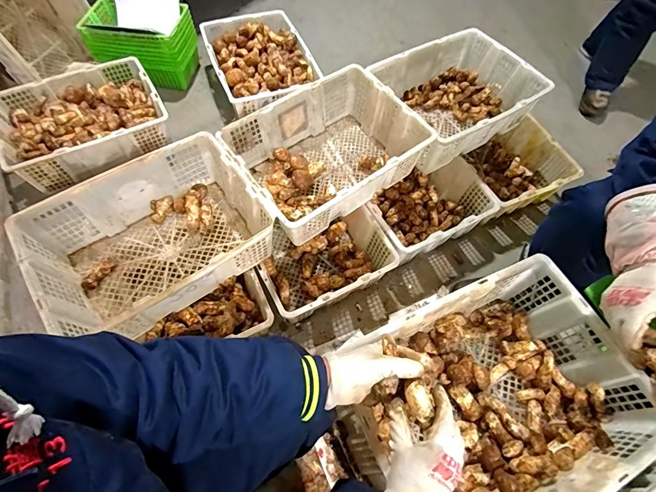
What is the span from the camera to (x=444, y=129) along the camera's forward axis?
116.9 centimetres

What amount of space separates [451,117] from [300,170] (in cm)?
57.6

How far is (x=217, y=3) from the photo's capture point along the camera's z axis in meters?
1.858

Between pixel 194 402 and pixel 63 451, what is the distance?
0.147 meters

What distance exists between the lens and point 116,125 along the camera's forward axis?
1.168 m

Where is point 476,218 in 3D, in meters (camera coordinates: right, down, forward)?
(0.429, -0.079, 1.009)

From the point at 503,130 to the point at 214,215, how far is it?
38.05 inches

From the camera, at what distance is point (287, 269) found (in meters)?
1.074

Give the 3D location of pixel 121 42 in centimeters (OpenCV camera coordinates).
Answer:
(-74.4, -73.4, 125.7)

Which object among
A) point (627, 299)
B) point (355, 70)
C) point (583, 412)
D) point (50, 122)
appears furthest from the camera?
point (50, 122)

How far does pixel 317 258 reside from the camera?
1087 mm

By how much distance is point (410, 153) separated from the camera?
2.895 feet

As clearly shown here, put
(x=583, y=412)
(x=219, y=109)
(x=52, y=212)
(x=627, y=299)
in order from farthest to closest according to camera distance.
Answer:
1. (x=219, y=109)
2. (x=52, y=212)
3. (x=583, y=412)
4. (x=627, y=299)

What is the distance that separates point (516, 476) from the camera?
0.580 m

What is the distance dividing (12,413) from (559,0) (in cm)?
239.6

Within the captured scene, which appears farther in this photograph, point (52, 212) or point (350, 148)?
point (350, 148)

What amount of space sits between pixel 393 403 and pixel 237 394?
0.693 feet

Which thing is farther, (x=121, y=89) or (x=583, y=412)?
(x=121, y=89)

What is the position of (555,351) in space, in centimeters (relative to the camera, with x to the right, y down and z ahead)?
(48.0, 22.2, 73.3)

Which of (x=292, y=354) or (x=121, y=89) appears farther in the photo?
(x=121, y=89)

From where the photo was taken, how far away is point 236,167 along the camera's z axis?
0.850 meters

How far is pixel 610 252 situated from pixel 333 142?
0.788m

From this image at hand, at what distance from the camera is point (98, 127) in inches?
46.01
